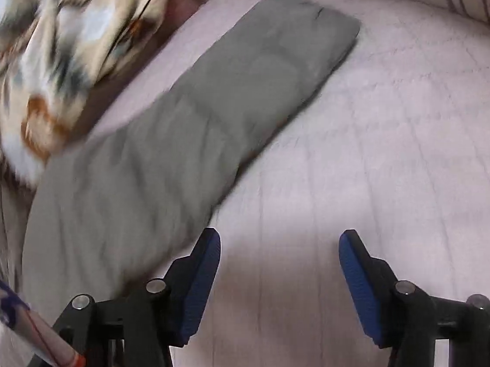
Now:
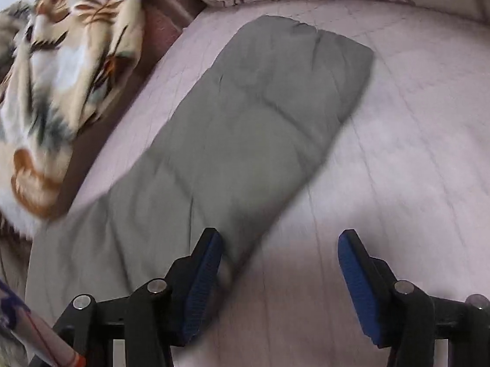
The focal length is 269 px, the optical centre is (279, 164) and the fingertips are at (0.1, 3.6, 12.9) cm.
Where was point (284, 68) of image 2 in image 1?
[291, 28]
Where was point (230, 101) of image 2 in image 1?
[246, 50]
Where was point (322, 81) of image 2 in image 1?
[319, 38]
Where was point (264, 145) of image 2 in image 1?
[272, 77]
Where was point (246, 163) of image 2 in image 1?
[255, 88]
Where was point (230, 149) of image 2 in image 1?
[243, 80]
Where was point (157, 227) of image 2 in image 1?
[174, 138]
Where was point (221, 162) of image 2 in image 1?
[237, 91]
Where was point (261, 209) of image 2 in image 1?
[268, 117]
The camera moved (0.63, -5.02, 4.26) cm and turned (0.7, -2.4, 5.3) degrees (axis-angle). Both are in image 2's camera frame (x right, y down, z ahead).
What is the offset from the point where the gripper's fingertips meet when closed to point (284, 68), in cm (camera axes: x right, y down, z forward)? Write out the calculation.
In image 1: (291, 28)
Lens distortion: too large to triangulate
Depth by eye ≈ 15.7 cm
Right of the camera ≈ 0.3 cm
Down from the camera ≈ -5.9 cm
From the fingertips = (right, down, depth) - fingertips = (0.3, -5.9, 15.7) - (0.1, 3.6, 12.9) = (0.2, -9.5, 2.8) cm
Would closing now pinch that exact spot? no
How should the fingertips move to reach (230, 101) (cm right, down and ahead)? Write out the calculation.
In image 1: (246, 50)
Lens distortion: too large to triangulate
Depth by eye ≈ 17.1 cm
Right of the camera = (x - centre x) × depth / focal length = (230 - 279) × 17.1 / 269 = -3.1 cm
Down from the camera = (y - centre y) × depth / focal length = (101 - 164) × 17.1 / 269 = -4.0 cm
From the fingertips = (right, down, depth) - fingertips = (-3.1, -4.0, 17.1) - (0.1, 3.6, 12.9) = (-3.2, -7.6, 4.2) cm
Would closing now pinch that exact spot? no
